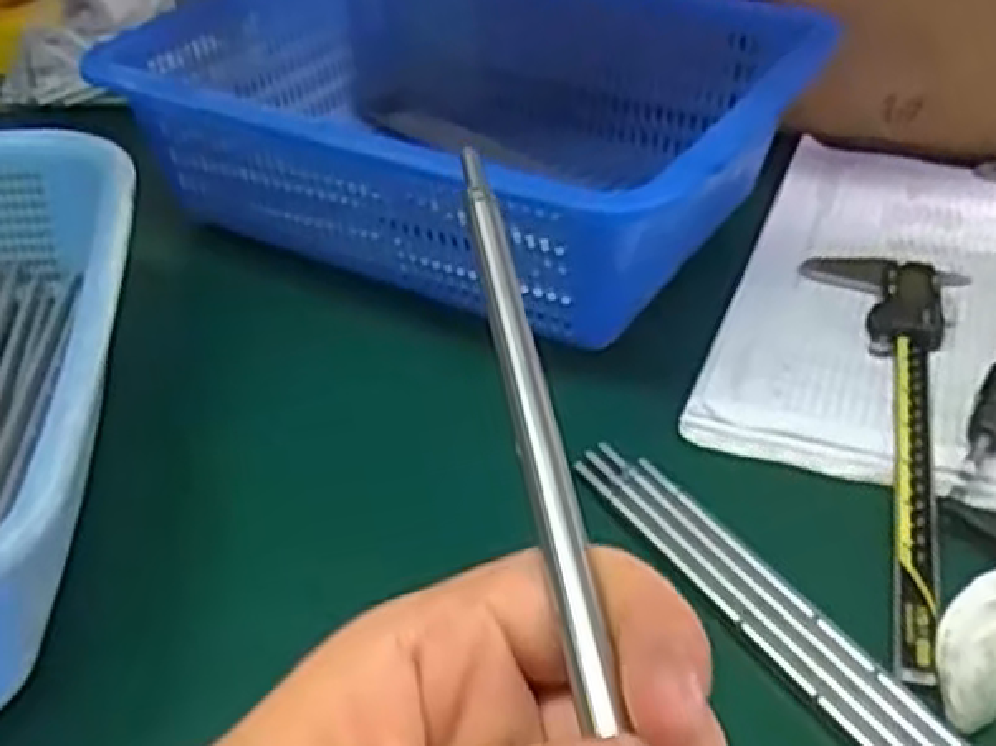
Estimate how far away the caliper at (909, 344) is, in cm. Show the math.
Edges: (925, 262), (896, 676)
Real size ≈ 18.1 cm
Size in the image = √((925 - 896)² + (676 - 262)²) = 415 px
Focal length ≈ 1220 px
Depth = focal length × real size / size in the image = 1220 × 18.1 / 415 = 53.2 cm
